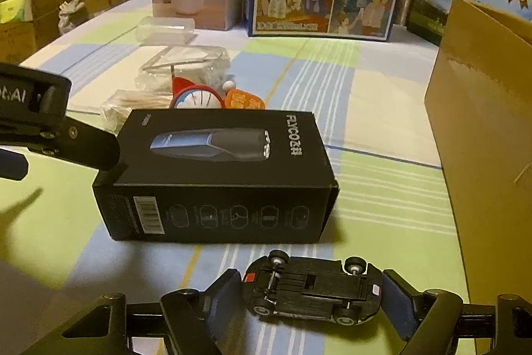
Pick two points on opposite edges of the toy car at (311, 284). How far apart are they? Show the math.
Actual span ≈ 2.6 cm
Edge pixels: (309, 319), (314, 258)
Span in pixels = √((314 − 309)² + (319 − 258)²) = 61 px
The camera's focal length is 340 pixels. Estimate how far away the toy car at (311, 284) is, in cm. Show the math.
Depth = focal length × actual span / span in pixels = 340 × 2.6 / 61 = 14.5 cm
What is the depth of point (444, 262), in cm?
19.3
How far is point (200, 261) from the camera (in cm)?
17.2
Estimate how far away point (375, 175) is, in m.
0.245
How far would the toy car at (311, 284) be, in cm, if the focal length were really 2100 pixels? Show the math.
Depth = focal length × actual span / span in pixels = 2100 × 2.6 / 61 = 89.5 cm
